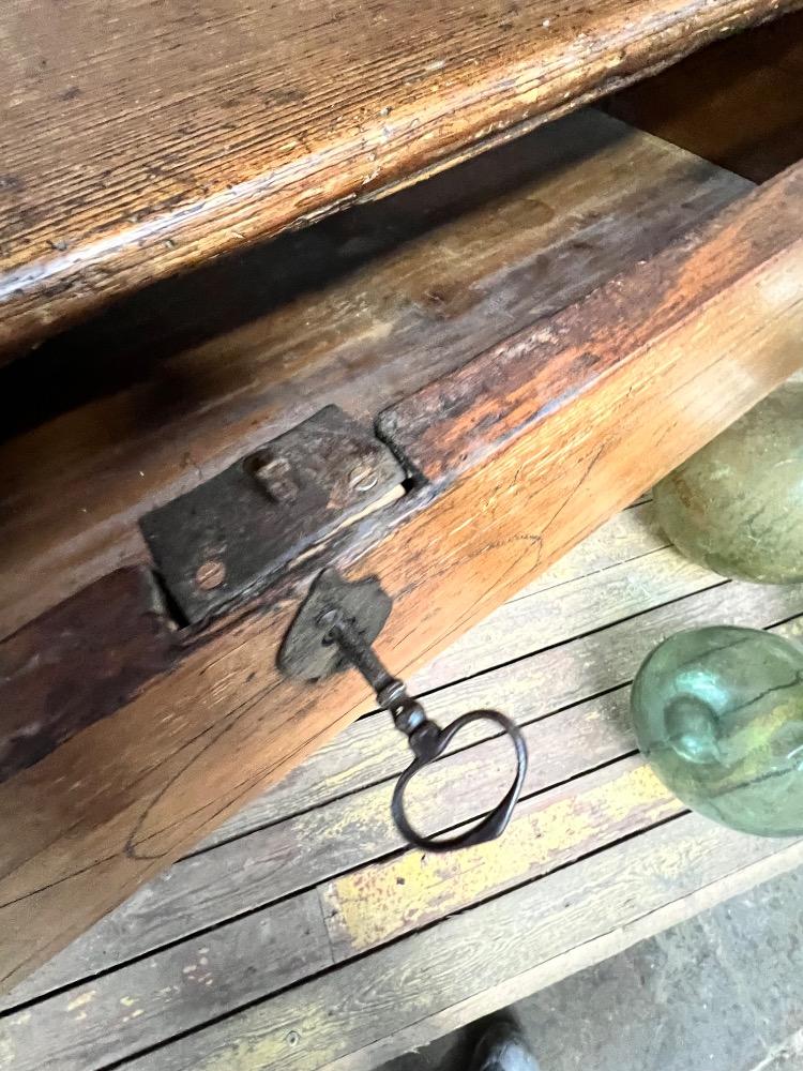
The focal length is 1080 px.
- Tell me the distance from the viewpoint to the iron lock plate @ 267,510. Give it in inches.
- 10.9 in
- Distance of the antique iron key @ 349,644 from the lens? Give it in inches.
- 11.7 in
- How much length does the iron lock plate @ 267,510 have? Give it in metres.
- 0.066 m
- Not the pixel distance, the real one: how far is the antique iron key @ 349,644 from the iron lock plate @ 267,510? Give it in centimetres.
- 4.6 cm
